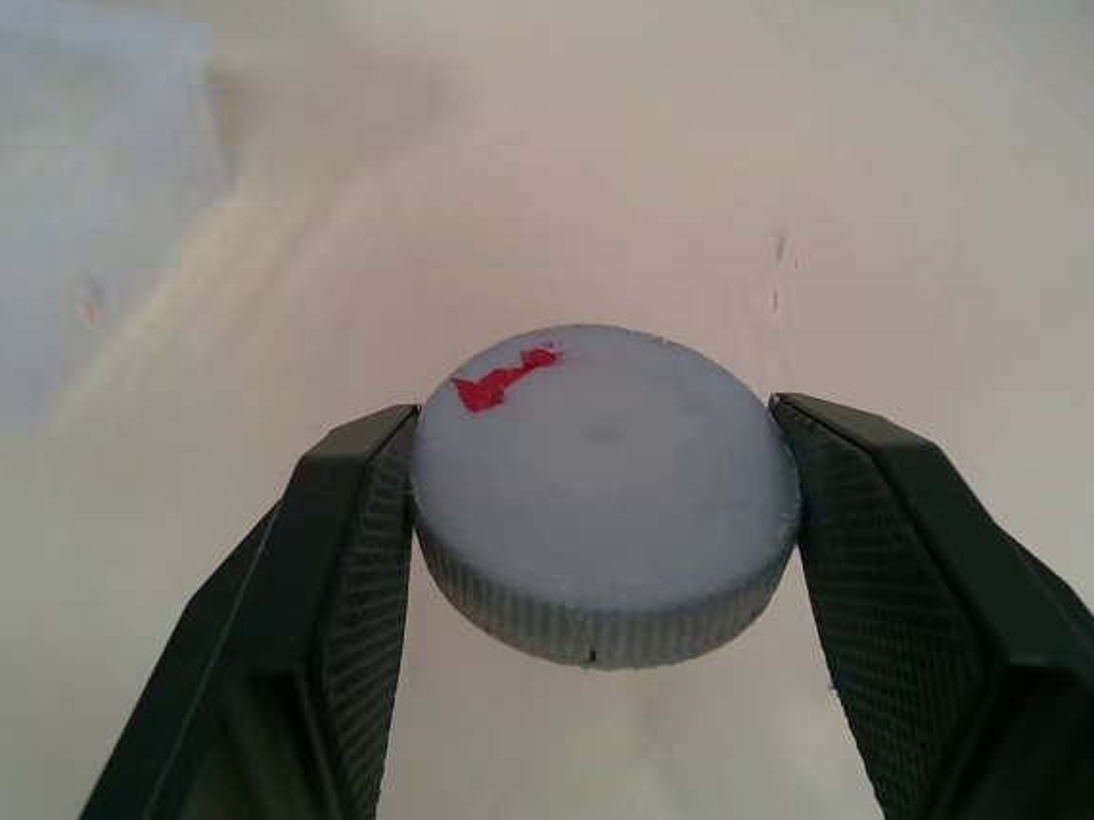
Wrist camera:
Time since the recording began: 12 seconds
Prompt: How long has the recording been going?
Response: 12 seconds

Prompt: Tell me the distance from the viewpoint to the lid @ (600, 485).
Response: 8.7 cm

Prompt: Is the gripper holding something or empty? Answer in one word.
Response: Holding

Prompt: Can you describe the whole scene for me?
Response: Two black gripper fingers with textured inner pads reach in from the bottom of the view and pinch a round, whitish-grey lid with a ribbed edge. Behind it is a plain, pale surface with a few small marks. A blurry bluish-white patch fills the upper left.

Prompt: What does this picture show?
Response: A pale grey, round lid with ridged sides and a red mark on top is held between two dark gripper fingers above a light surface.

Prompt: Measure the width of the lid @ (600, 485) from the image.
Response: 4.5 cm

